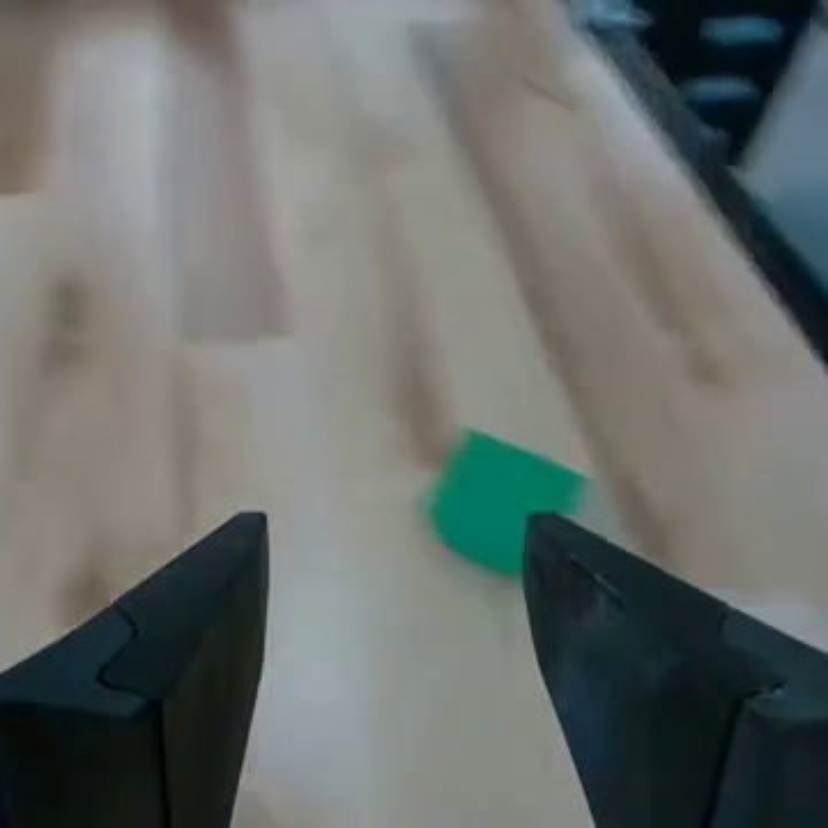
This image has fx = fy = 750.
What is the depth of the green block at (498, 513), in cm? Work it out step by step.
Real size ≈ 3.5 cm
Edges: (476, 562), (528, 452)
Apparent size = sqrt((528 - 476)^2 + (562 - 452)^2) = 122 px
Depth = focal length * real size / apparent size = 750 * 3.5 / 122 = 21.5 cm
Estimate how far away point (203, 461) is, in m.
0.239
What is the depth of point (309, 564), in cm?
21.7
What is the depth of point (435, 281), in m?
0.287
